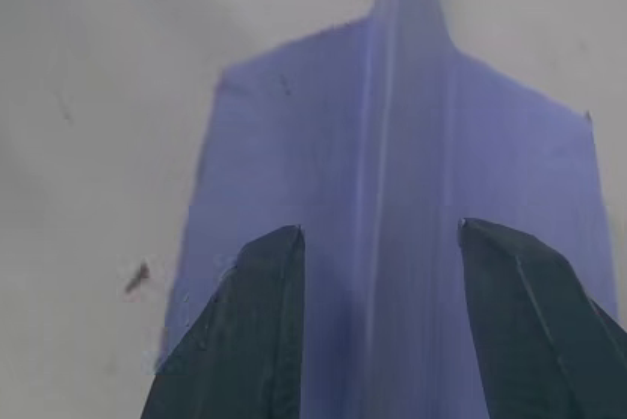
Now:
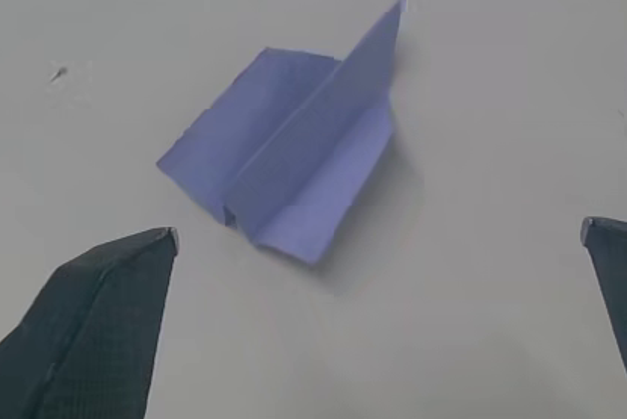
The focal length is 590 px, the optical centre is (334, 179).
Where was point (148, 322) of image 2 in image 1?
on the gripper
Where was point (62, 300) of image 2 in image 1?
on the gripper
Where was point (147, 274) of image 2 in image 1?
on the gripper
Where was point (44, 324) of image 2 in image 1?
on the gripper
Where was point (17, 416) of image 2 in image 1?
on the gripper
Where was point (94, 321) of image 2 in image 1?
on the gripper
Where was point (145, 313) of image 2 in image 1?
on the gripper
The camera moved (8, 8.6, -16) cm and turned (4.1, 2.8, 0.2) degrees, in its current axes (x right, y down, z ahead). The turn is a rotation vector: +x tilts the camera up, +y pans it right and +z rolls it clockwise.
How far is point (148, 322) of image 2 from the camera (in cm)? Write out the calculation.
Same point in image 1: it moves with the camera, so can't triangulate
Estimated depth ≈ 8.9 cm
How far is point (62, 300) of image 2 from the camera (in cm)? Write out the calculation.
Same point in image 1: it moves with the camera, so can't triangulate
Estimated depth ≈ 7.0 cm
